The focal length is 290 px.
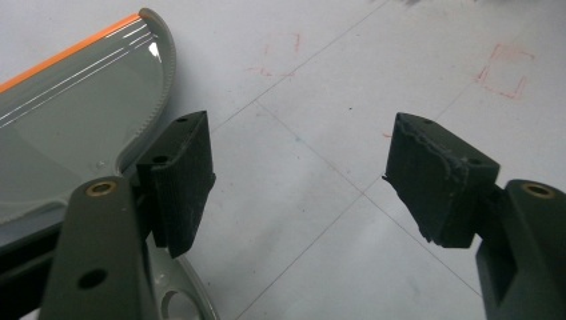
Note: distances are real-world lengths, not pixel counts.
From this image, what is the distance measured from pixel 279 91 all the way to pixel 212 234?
103mm

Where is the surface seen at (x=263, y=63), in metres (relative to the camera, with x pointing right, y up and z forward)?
(-0.014, 0.071, 0.211)

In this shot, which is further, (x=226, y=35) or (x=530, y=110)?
(x=226, y=35)

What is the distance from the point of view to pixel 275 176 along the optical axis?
170mm

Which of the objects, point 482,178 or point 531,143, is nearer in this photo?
point 482,178

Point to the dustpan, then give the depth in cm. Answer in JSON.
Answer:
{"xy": [60, 134], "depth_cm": 19.3}

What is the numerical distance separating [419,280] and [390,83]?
0.124 metres

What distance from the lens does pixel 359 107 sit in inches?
7.40

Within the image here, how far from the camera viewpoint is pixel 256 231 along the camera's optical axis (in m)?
0.156

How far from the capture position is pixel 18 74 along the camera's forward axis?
222 mm

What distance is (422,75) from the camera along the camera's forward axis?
196mm

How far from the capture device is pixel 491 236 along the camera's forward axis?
2.75 inches

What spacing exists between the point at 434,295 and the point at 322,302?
0.053 metres

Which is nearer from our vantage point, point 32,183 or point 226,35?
point 32,183

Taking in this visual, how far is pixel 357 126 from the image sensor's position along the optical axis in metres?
0.182

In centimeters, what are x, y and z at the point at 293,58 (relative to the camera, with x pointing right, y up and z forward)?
(0.7, 7.5, 21.2)

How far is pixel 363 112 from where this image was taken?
0.609 feet

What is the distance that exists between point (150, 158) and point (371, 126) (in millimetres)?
138
